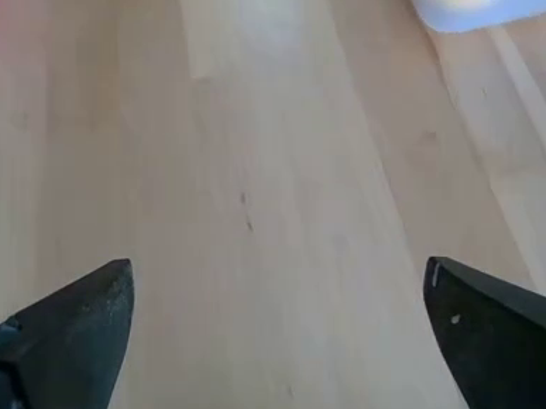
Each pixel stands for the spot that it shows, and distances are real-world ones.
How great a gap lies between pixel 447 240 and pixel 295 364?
0.093 metres

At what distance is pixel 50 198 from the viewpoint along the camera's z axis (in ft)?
0.810

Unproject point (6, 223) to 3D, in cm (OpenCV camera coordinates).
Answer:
(-14.8, 1.1, 24.2)

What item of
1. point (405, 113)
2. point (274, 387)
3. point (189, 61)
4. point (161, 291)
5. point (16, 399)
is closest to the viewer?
point (16, 399)

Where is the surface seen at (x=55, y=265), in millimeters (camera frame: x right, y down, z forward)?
(-113, 32, 230)

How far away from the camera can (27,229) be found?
0.785 ft

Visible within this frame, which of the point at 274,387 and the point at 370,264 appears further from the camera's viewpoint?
the point at 370,264

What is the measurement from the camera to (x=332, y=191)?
24.0 cm

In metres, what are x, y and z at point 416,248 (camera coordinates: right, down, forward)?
(0.068, 0.021, 0.225)

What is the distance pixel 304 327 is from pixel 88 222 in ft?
0.412

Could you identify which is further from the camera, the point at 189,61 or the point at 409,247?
the point at 189,61

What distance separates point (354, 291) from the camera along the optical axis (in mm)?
217

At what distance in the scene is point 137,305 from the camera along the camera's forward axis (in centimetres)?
21.9

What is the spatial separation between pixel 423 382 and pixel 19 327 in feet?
0.575

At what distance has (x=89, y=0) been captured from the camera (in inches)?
12.44

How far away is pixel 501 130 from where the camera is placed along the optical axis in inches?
9.87

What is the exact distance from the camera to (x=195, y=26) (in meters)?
0.298

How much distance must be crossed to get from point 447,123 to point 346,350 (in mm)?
133

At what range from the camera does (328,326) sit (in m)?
0.211

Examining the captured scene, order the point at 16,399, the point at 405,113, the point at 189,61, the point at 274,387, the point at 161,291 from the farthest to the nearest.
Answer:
the point at 189,61
the point at 405,113
the point at 161,291
the point at 274,387
the point at 16,399

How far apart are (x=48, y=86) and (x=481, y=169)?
25.9 centimetres

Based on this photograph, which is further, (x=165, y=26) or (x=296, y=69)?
(x=165, y=26)

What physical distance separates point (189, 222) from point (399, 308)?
11.0 cm
